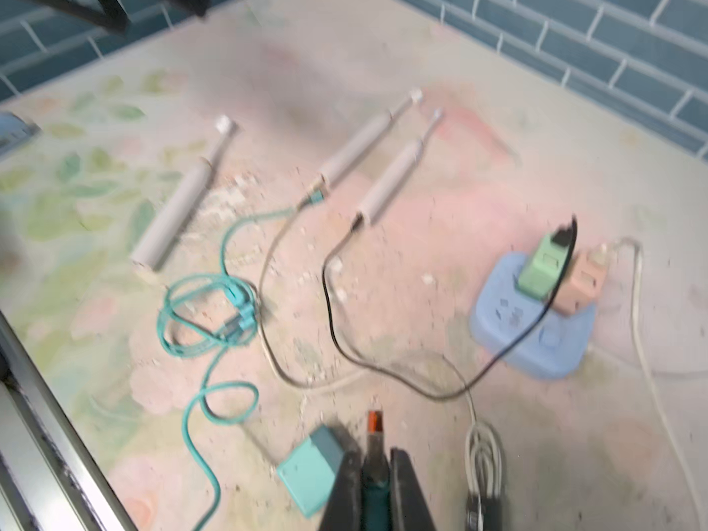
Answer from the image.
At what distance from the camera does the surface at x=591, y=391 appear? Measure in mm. Around 292 mm
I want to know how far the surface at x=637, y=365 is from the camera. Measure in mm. Around 303 mm
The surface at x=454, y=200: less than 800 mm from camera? Yes
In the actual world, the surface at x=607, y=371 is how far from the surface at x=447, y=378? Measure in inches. Around 6.0 in
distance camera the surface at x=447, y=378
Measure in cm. Around 29.7 cm
